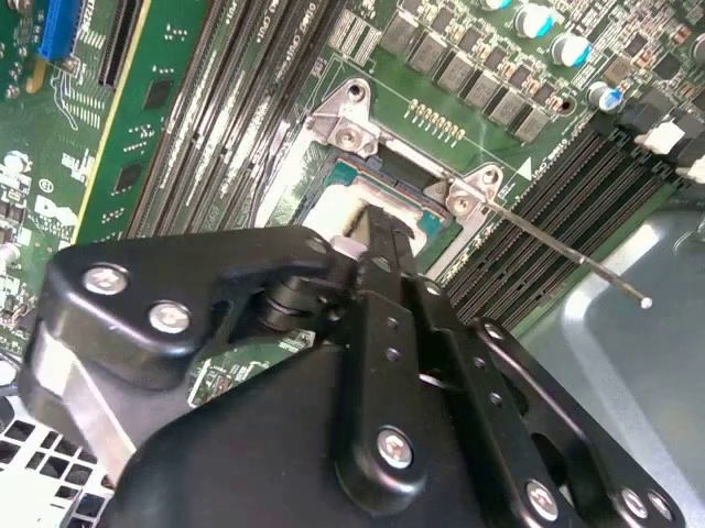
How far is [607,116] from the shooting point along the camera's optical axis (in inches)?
5.44

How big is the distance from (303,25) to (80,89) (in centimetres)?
7.7

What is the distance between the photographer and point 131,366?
0.06m

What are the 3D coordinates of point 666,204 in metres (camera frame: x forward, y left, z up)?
(0.160, -0.118, 0.022)

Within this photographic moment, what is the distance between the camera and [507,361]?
10.9 centimetres

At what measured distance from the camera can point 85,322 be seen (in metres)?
0.06

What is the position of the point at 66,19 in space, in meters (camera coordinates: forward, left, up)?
(0.127, 0.083, 0.071)

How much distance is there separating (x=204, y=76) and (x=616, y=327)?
16.9cm

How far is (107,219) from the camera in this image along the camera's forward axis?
0.14 m

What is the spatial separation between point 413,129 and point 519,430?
0.336ft

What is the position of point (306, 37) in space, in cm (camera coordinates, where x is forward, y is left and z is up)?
(13.2, 1.3, 6.8)

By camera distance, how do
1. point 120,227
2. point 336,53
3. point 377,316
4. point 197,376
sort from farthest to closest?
point 197,376 > point 120,227 > point 336,53 > point 377,316

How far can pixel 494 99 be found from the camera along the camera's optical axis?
140mm

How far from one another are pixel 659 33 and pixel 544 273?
8.8 centimetres

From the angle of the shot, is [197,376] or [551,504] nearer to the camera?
[551,504]

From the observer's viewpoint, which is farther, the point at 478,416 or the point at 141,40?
the point at 141,40

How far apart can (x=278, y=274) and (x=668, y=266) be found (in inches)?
5.54

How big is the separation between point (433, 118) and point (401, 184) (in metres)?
0.03

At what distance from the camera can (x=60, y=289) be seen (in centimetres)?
6.3

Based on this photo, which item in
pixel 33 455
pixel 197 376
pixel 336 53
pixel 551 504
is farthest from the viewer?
pixel 33 455

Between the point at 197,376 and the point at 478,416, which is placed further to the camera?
the point at 197,376

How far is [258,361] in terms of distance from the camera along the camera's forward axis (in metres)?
0.21

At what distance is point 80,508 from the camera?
0.23 metres
